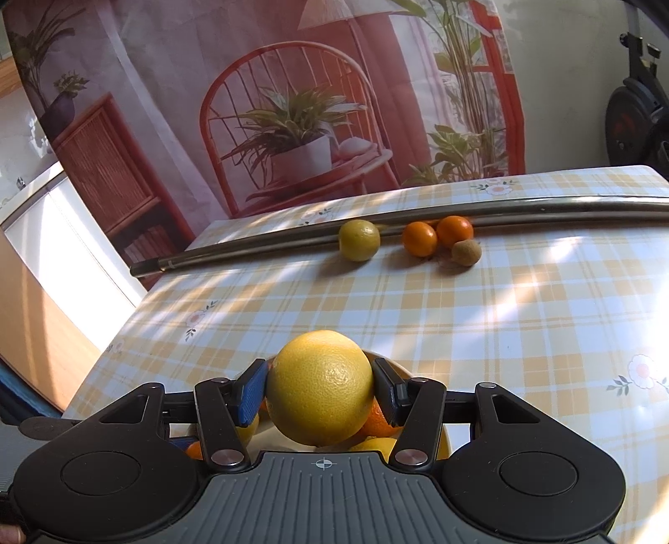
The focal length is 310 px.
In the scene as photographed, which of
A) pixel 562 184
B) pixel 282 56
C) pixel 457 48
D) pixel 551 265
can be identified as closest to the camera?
pixel 551 265

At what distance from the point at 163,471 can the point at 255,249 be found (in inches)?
16.38

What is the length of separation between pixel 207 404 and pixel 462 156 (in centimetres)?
91.7

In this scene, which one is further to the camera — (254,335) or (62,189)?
(62,189)

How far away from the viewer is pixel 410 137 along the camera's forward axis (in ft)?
2.365

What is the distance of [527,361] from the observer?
18.9 cm

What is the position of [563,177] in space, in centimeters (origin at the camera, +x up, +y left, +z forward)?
(17.0, -35.7, 33.3)

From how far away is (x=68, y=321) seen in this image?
909 millimetres

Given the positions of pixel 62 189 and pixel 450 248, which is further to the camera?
pixel 62 189

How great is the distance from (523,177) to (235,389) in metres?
0.473

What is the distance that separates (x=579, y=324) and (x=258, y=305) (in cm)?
33.3

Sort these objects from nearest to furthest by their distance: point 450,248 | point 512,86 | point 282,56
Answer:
point 450,248 → point 282,56 → point 512,86

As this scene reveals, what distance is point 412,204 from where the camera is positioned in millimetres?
411

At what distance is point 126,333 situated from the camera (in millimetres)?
449

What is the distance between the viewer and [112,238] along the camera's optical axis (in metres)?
0.651

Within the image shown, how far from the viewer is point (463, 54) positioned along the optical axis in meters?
0.590

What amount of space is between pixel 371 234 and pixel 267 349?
161 mm

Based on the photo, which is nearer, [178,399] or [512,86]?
[178,399]

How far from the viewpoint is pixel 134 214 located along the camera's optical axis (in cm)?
63.9

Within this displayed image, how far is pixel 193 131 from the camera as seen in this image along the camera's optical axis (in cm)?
58.6

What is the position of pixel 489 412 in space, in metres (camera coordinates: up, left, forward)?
(-0.031, -0.044, 0.069)

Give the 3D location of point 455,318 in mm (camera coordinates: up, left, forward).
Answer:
(-22, -114, 247)

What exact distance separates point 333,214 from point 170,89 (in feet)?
1.544
